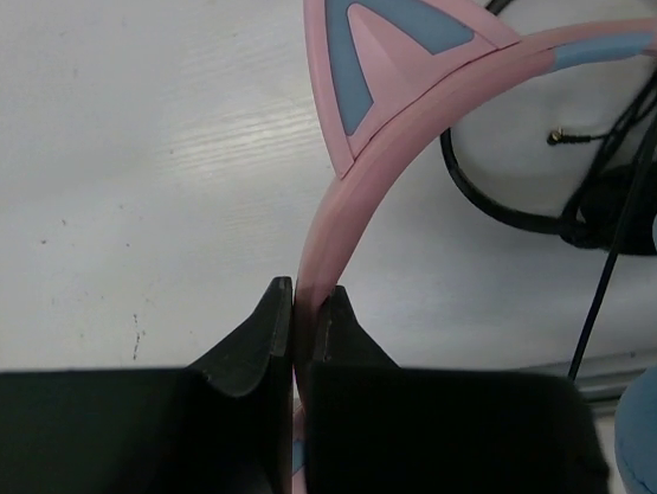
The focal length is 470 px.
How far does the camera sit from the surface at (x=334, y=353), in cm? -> about 8.7 cm
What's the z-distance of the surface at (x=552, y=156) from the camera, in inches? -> about 11.1 in
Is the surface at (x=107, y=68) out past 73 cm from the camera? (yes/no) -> no
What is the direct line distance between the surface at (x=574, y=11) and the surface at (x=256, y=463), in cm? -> about 29.8 cm
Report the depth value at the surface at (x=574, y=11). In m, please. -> about 0.260 m
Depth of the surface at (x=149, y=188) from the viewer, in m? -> about 0.334 m
